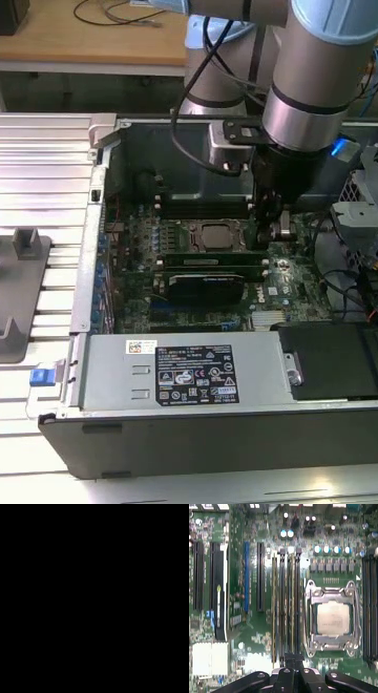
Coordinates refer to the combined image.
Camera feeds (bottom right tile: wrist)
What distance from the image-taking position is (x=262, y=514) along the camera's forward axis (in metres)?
0.213

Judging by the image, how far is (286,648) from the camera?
20.5 centimetres

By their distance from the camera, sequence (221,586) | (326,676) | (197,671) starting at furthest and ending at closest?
(197,671), (221,586), (326,676)

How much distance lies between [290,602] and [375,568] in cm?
12.5

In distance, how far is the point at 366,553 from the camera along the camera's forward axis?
213 mm

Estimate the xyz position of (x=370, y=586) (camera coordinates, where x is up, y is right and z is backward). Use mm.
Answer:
(16, 120, -214)

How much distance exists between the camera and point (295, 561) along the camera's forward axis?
210 mm

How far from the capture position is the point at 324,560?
0.701 ft

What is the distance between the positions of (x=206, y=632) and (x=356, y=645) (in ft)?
0.659

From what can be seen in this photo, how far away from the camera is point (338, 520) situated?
21.6 cm

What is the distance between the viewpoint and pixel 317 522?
216 millimetres

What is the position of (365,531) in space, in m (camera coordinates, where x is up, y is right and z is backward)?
(0.094, 0.116, -0.218)

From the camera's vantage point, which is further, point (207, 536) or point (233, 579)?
point (207, 536)

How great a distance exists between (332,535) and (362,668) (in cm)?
18.8

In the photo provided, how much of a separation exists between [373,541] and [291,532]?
11.6cm

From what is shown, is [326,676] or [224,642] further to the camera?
[224,642]

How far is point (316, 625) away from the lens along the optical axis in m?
0.205
